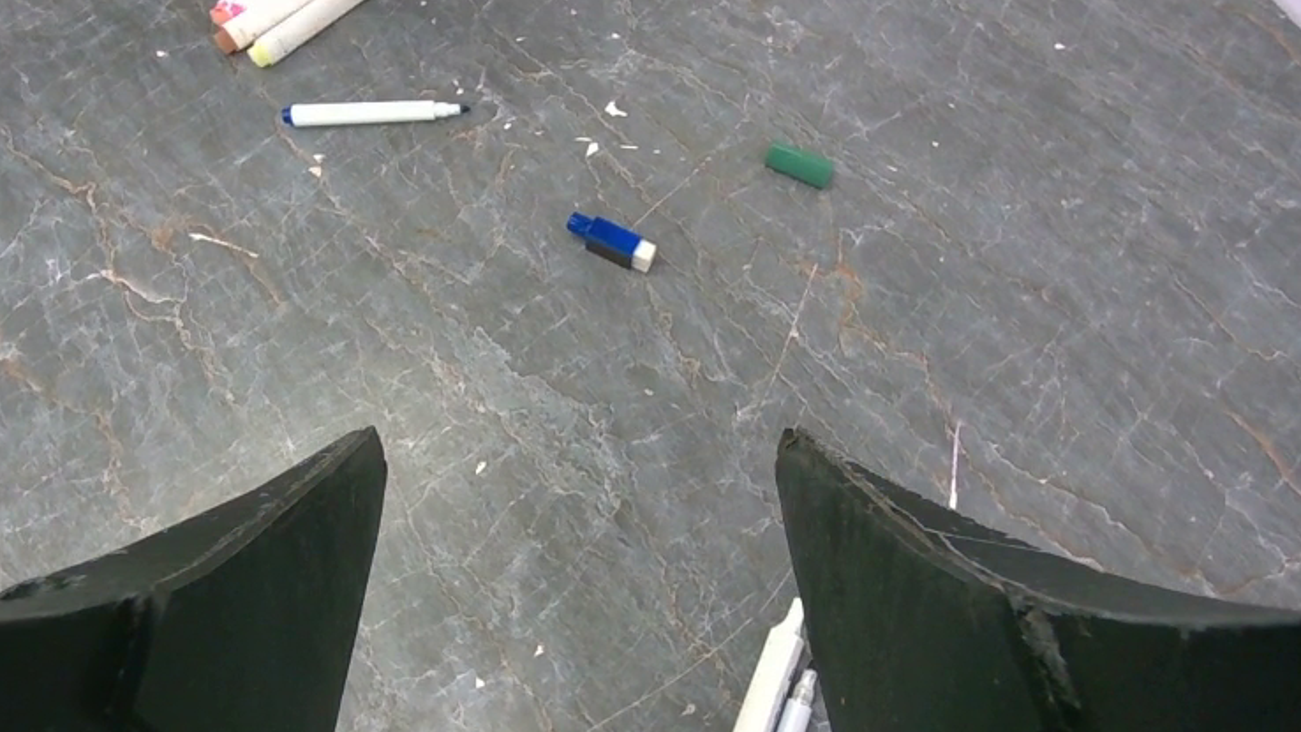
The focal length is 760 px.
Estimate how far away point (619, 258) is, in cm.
33.0
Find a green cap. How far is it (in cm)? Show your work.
Location: (797, 163)
Edge pixels: (767, 152), (830, 176)
Apparent span = √((830 - 767)² + (176 - 152)²) = 67 px
Actual span ≈ 3.1 cm
Distance from the camera = focal length · actual span / apparent span = 760 · 3.1 / 67 = 35.2 cm
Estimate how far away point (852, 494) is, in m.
0.108
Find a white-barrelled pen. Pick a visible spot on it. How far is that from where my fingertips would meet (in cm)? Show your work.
Where the fingertips would meet: pixel (580, 444), depth ≈ 15.0 cm
White-barrelled pen: pixel (392, 110), depth ≈ 35.8 cm
Forward = object depth - fingertip depth = 35.8 - 15.0 = 20.8 cm
Right of the fingertips ≈ -9.1 cm
Down from the fingertips ≈ -13.4 cm
Total distance = √(forward² + right² + down²) = √(20.8² + (-9.1)² + (-13.4)²) = 26.4 cm
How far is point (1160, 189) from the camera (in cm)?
35.7
